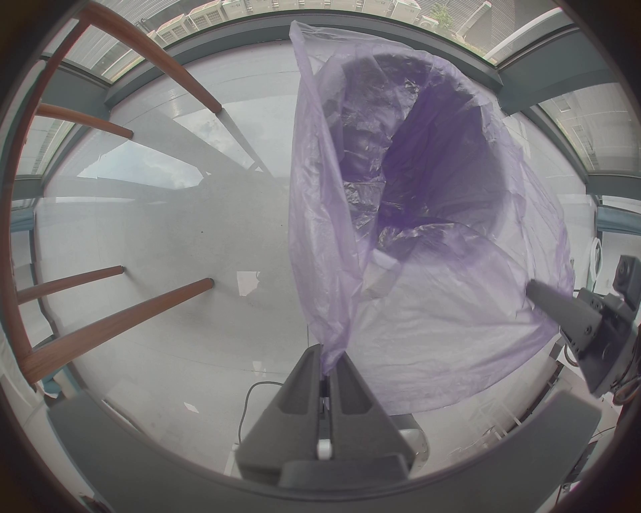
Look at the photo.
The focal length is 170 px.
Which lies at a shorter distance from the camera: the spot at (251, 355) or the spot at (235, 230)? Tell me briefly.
the spot at (235, 230)

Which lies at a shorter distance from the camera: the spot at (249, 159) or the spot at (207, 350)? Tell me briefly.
the spot at (249, 159)

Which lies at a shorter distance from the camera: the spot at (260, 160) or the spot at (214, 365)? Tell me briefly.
the spot at (260, 160)

